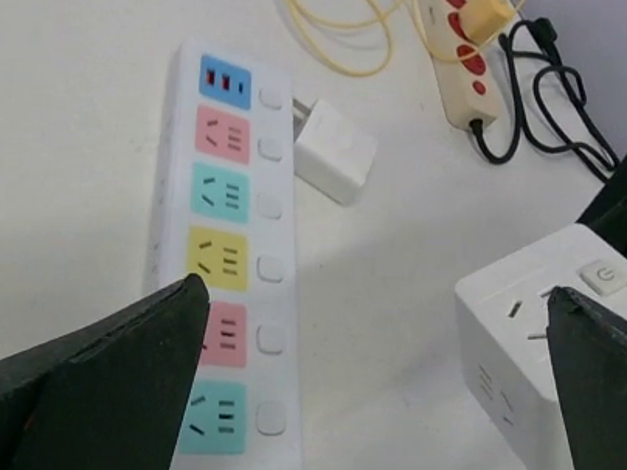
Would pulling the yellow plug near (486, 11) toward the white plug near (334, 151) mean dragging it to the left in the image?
Yes
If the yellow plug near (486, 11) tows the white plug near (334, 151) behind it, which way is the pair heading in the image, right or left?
Right
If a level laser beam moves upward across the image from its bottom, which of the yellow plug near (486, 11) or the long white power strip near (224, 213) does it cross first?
The long white power strip
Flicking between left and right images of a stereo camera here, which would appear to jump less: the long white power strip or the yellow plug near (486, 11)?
The yellow plug
